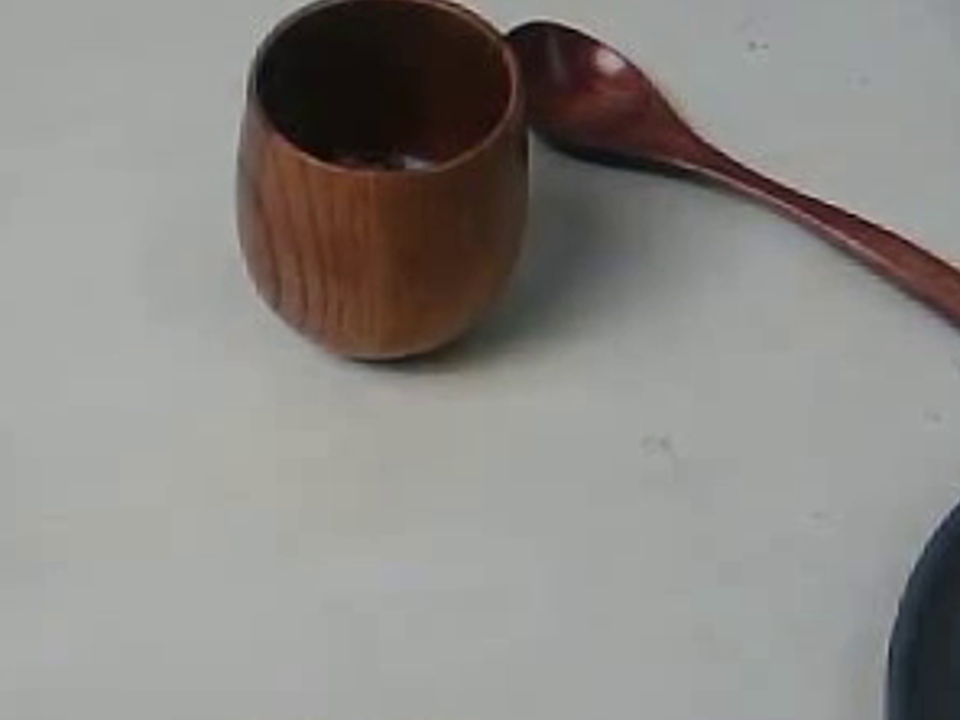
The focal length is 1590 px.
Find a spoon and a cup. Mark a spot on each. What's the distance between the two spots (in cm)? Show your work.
Spoon: at (598, 105), depth ≈ 47.2 cm
Cup: at (381, 192), depth ≈ 36.4 cm
Difference in the image plane ≈ 8.0 cm
Depth difference = 47.2 − 36.4 = 10.8 cm
Distance = √(difference in the image plane² + depth difference²) = √(8.0² + 10.8²) = 13.4 cm
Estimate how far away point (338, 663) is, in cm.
38.0
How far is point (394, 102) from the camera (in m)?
0.42
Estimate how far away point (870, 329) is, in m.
0.44
